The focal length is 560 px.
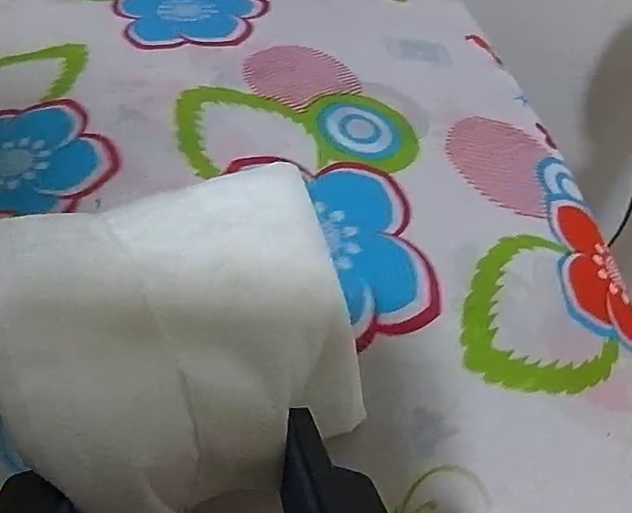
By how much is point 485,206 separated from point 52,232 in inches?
6.28

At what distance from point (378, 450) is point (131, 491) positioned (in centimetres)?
7.3

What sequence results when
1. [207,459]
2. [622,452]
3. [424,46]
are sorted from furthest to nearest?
[424,46] > [622,452] > [207,459]

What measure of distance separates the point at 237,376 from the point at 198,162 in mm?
115

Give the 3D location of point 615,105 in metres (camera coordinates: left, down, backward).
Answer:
(-0.401, -0.195, -0.647)

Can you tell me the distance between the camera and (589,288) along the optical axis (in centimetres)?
19.4

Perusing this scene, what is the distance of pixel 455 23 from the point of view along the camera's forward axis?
1.061ft

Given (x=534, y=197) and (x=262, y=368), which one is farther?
(x=534, y=197)

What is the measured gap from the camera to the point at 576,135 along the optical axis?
68.3cm

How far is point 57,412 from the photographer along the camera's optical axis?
3.34 inches

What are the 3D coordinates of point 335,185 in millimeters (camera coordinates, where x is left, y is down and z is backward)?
(-7, -25, -203)

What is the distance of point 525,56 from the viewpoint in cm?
58.9

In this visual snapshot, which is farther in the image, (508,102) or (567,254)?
(508,102)

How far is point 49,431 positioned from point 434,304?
124 millimetres

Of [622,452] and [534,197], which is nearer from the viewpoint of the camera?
[622,452]

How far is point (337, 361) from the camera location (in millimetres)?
124

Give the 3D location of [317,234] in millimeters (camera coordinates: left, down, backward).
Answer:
(0, -5, -137)

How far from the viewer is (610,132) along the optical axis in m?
0.679

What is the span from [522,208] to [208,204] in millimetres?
139

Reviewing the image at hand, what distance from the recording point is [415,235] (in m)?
0.193

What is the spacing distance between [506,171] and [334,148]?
0.075 m

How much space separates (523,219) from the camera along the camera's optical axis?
8.31 inches

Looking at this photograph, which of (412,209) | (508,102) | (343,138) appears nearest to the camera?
(412,209)
